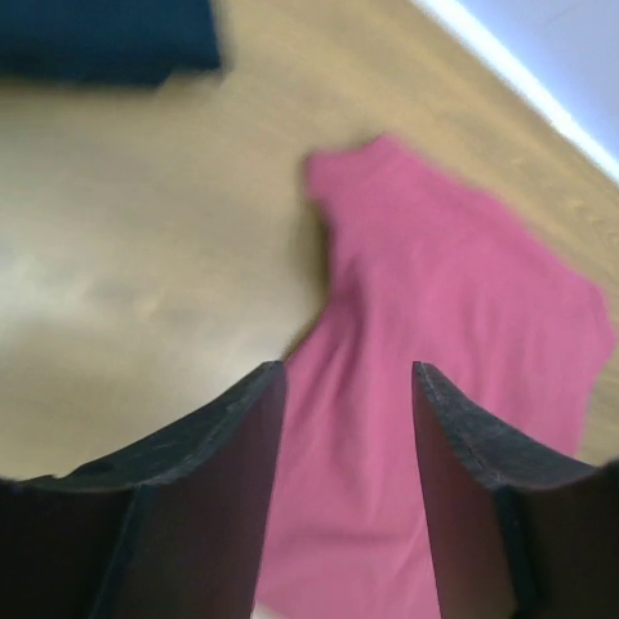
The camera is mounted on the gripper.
The axial distance from the jaws to the cloth at 112,41 is 16.7 centimeters.
Aligning the TCP with the cloth at 112,41 requires a shift to the left.
